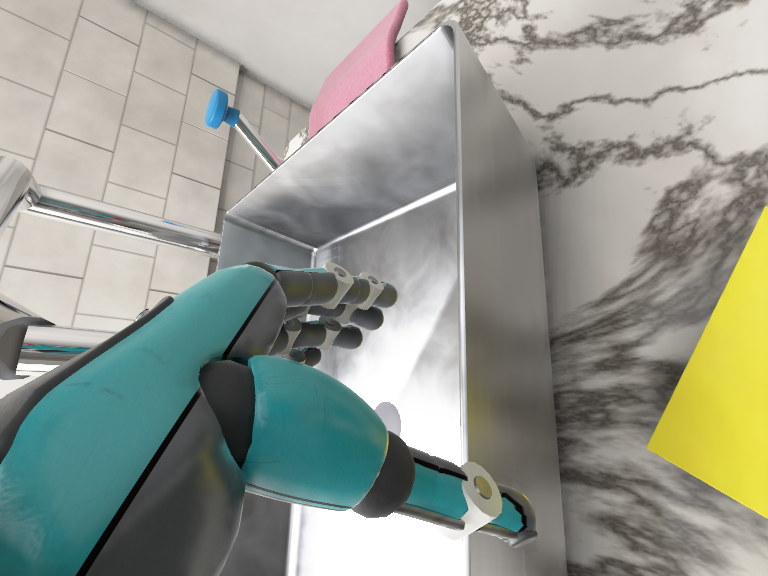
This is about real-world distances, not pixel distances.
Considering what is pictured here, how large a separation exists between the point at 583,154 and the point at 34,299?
951 mm

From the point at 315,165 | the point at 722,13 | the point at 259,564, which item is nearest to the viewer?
the point at 722,13

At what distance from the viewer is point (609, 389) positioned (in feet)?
0.784

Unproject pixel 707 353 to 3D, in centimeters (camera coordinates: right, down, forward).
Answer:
(15.6, 3.2, 18.2)

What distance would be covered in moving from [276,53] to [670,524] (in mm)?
1278

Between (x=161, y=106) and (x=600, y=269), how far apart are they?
3.565ft

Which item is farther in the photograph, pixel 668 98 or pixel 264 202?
pixel 264 202

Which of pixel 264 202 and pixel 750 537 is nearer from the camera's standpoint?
pixel 750 537

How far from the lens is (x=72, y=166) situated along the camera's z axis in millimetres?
811

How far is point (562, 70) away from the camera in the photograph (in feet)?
1.010

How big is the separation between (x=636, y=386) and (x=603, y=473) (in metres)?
0.057

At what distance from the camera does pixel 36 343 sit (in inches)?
7.85

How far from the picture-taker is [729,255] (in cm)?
20.8

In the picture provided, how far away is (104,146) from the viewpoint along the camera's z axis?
85.6 centimetres

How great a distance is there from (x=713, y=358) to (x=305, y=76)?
1263 mm

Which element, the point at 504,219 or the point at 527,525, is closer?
the point at 527,525

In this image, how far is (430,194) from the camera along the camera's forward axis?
0.385 meters

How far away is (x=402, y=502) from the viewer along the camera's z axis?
66 mm

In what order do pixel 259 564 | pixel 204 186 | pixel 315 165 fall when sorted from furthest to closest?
pixel 204 186 > pixel 259 564 > pixel 315 165

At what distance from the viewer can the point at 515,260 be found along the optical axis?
237 millimetres

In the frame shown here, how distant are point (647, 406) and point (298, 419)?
24.2cm

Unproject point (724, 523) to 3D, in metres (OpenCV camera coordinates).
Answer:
(0.170, 0.118, 0.190)

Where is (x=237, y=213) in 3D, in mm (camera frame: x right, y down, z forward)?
(-188, -95, 486)
